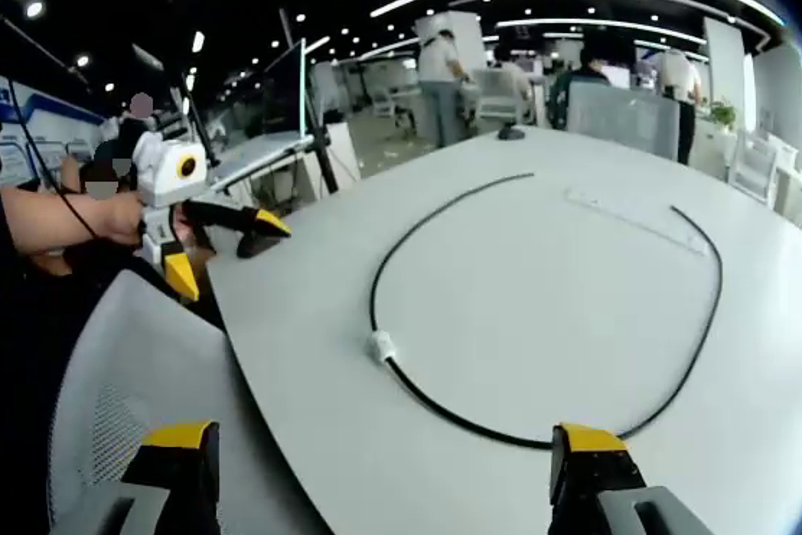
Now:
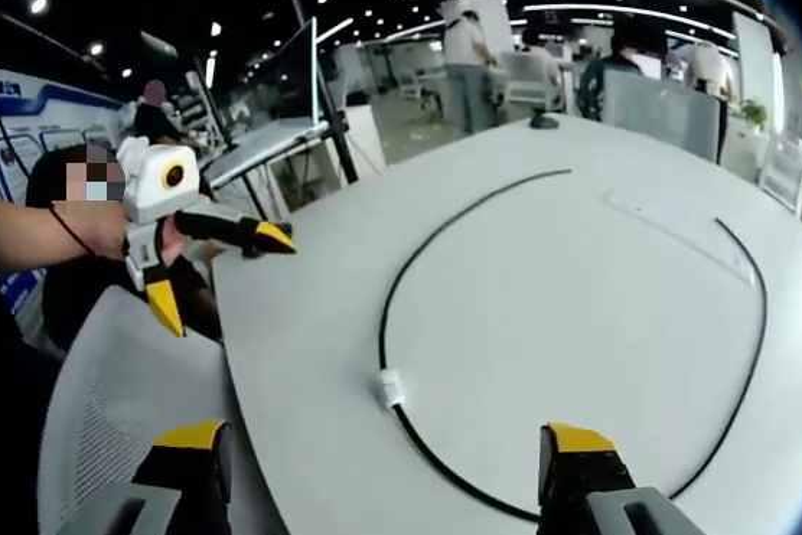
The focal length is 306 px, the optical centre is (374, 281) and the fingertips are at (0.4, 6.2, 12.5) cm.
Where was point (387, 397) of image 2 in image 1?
[380, 352]
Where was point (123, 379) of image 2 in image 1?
[135, 363]
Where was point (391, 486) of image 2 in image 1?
[389, 428]
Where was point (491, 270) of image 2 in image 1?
[465, 255]
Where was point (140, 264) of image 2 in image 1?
[158, 240]
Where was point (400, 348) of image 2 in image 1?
[389, 315]
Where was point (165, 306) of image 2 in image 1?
[183, 273]
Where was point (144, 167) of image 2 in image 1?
[162, 159]
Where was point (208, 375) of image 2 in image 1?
[212, 354]
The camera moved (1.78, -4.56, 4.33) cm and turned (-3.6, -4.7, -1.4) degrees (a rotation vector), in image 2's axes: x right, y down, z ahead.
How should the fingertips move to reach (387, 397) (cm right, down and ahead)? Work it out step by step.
In image 1: (380, 352)
Lens distortion: too large to triangulate
Depth by eye ≈ 23.4 cm
Right of the camera ≈ 1.1 cm
Down from the camera ≈ 9.4 cm
From the fingertips = (right, down, depth) - fingertips = (1.1, 9.4, 23.4) - (0.4, 6.2, 12.5) = (0.7, 3.2, 10.9) cm
Between the fingers? no
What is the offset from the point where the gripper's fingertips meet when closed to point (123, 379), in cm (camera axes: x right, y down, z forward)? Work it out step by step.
In image 1: (135, 363)
Lens distortion: too large to triangulate
Depth by eye ≈ 20.0 cm
Right of the camera ≈ -23.2 cm
Down from the camera ≈ 9.1 cm
From the fingertips = (right, down, depth) - fingertips = (-23.2, 9.1, 20.0) - (0.4, 6.2, 12.5) = (-23.6, 2.9, 7.5) cm
Between the fingers? no
